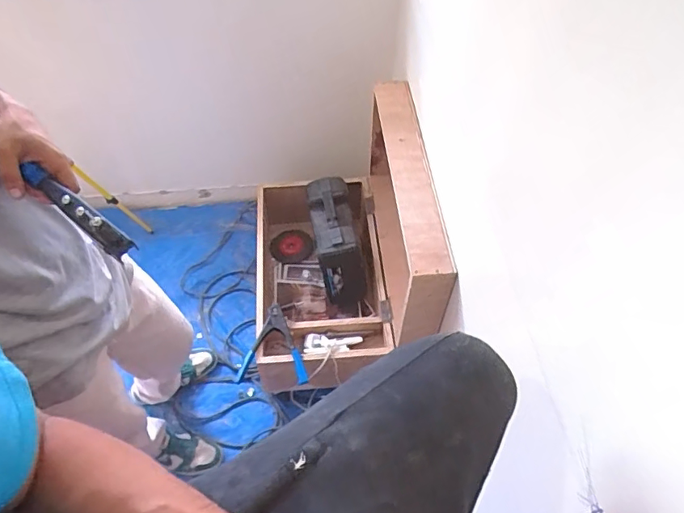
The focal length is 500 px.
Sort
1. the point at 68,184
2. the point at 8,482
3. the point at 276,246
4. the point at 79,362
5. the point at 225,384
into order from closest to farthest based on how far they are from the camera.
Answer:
1. the point at 8,482
2. the point at 68,184
3. the point at 79,362
4. the point at 225,384
5. the point at 276,246

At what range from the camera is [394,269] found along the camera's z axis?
150.0 centimetres

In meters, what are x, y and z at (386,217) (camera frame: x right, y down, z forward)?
(0.142, -0.126, 1.625)

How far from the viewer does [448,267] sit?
1090mm

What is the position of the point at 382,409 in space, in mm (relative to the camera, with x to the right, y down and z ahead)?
(37, 138, 453)

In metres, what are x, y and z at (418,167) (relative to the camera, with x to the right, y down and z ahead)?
(0.187, -0.217, 1.236)

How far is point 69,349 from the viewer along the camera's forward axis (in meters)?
0.72

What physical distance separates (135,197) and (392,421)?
74.17 inches

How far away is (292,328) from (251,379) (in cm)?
30.2

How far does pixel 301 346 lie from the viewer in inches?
57.47

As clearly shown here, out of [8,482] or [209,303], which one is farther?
[209,303]

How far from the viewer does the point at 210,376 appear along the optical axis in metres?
1.63

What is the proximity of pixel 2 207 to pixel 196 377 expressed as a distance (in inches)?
42.54

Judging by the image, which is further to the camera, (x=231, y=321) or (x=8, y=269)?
(x=231, y=321)

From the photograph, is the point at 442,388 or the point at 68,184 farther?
the point at 68,184

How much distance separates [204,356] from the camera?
1647mm

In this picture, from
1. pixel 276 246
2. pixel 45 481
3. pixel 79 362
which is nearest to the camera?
pixel 45 481

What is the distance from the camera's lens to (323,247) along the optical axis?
4.741 feet

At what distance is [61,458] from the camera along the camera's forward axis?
0.34 meters

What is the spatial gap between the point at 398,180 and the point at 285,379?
63.7 cm

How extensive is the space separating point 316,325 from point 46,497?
1.14 meters

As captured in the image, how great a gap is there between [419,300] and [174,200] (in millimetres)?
1305

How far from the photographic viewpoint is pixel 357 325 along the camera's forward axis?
1.47 m
